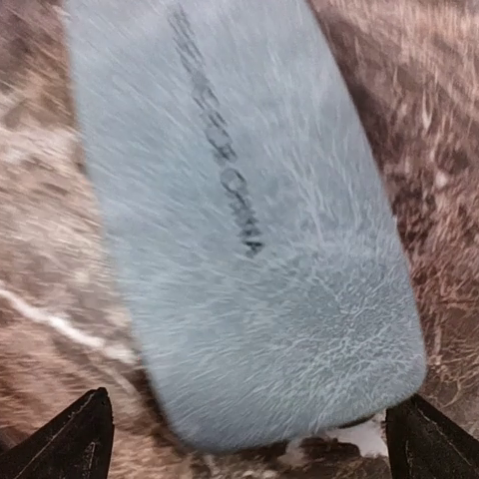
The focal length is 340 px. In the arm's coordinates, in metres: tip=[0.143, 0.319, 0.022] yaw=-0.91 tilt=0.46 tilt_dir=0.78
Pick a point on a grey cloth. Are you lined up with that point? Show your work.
Grey cloth: pixel (253, 244)
Spot straight below the gripper: (249, 413)
Error right in the image ~ 0.003 m
Error up in the image ~ 0.051 m
Image right, in the arm's axes = (cos(yaw), sin(yaw)) = (cos(-0.91), sin(-0.91)) = (0.614, -0.790)
Image up, in the arm's axes = (-sin(yaw), cos(yaw)) = (0.790, 0.614)
Move = error right * image right + error up * image up = 0.003 * (0.614, -0.790) + 0.051 * (0.790, 0.614) = (0.042, 0.029) m
Target = tip + move = (0.143, 0.319) + (0.042, 0.029) = (0.185, 0.348) m
Length of the move = sqrt(0.042**2 + 0.029**2) = 0.051 m
Lined up (within 0.02 m)? 0.051 >= 0.02, so no
